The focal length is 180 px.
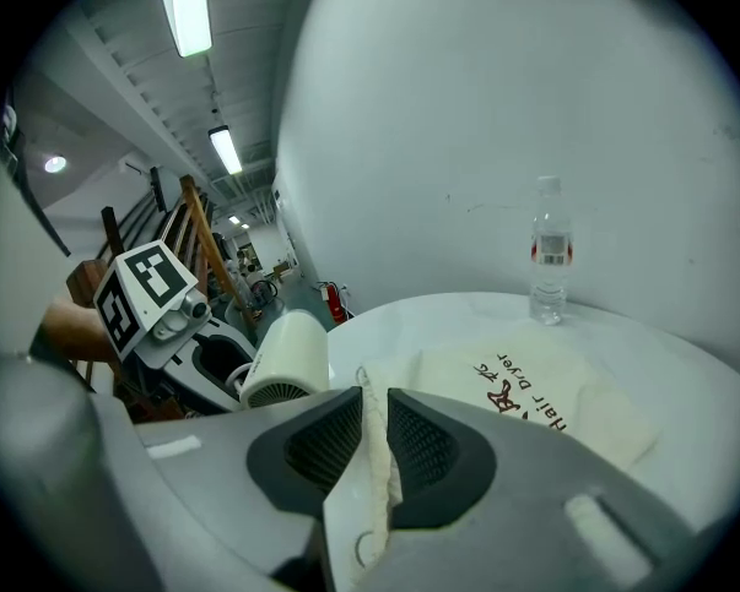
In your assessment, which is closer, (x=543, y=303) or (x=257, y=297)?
(x=543, y=303)

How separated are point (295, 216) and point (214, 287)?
149.8cm

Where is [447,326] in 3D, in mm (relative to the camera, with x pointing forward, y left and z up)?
(328, -144, -57)

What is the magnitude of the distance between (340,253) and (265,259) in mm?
3577

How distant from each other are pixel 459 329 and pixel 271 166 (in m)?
3.670

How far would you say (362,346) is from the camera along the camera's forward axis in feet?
1.169

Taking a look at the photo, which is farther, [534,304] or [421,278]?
[421,278]

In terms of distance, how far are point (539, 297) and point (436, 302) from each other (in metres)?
0.215

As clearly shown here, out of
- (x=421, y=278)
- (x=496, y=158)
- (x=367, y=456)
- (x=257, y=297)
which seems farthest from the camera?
(x=257, y=297)

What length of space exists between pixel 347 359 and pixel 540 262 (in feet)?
1.166

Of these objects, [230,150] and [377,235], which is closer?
[377,235]

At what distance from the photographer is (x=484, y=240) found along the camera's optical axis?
38.6cm

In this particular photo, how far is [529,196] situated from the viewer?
255 mm

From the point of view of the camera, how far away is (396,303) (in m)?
0.467

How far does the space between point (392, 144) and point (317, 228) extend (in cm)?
130.4

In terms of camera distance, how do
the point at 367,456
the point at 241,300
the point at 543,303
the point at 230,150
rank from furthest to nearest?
the point at 241,300, the point at 230,150, the point at 543,303, the point at 367,456

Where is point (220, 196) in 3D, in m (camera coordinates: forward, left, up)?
(2.775, 2.871, 1.897)

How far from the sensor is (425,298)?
44.6 centimetres

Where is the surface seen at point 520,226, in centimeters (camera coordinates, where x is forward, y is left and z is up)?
(29.5, -30.0, 14.1)

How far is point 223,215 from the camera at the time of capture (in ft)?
11.266

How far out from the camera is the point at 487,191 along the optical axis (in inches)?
12.80

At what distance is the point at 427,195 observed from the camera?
47.2 centimetres

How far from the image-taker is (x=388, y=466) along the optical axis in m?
0.149
